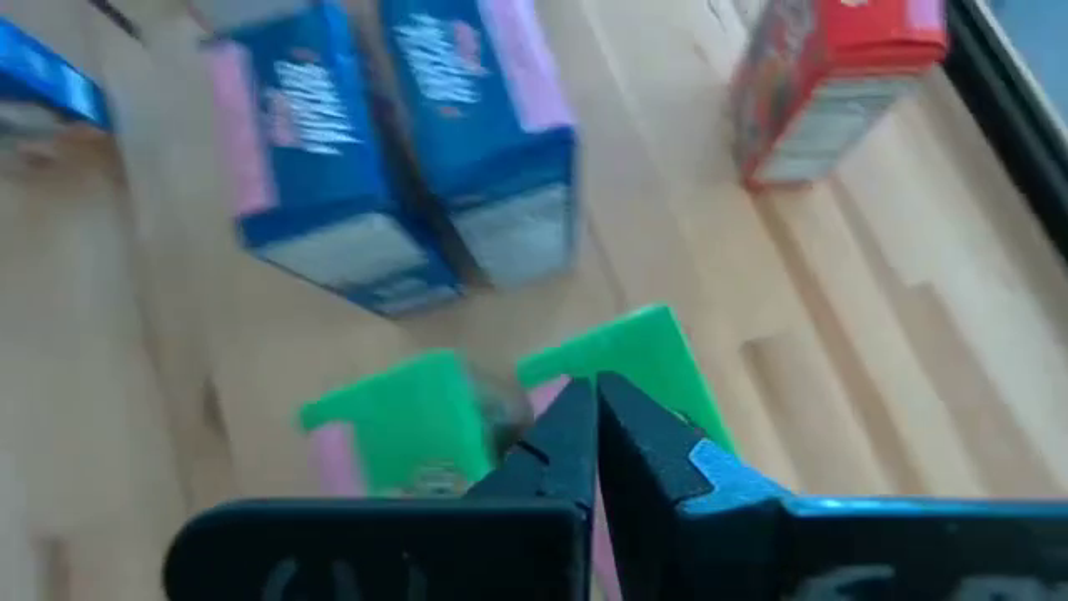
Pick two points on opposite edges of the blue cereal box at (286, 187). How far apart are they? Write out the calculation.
Real span ≈ 4.3 cm
Edges: (234, 210), (379, 149)
Apparent span = √((379 - 234)² + (210 - 149)²) = 157 px
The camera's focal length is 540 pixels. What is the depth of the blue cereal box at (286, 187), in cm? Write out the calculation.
Distance from the camera = focal length · real span / apparent span = 540 · 4.3 / 157 = 14.8 cm
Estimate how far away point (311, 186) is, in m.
0.148
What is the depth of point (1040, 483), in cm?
27.6
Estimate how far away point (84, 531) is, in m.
0.298
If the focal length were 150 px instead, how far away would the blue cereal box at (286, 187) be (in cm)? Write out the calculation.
Distance from the camera = focal length · real span / apparent span = 150 · 4.3 / 157 = 4.1 cm
